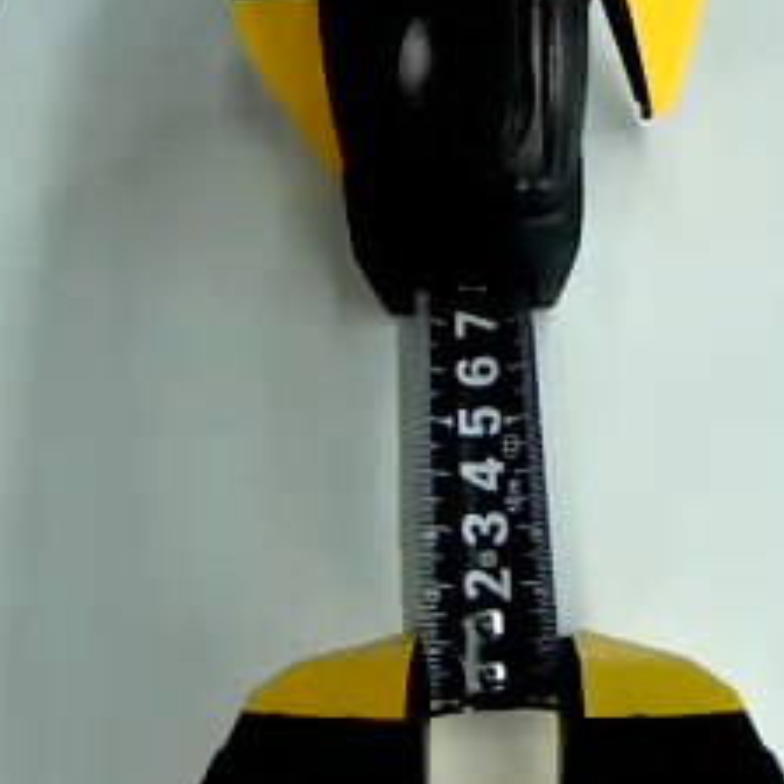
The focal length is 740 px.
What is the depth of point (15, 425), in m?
0.146
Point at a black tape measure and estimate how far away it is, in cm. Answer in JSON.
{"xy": [481, 488], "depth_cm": 12.5}
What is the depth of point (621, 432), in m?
0.145
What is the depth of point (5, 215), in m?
0.175
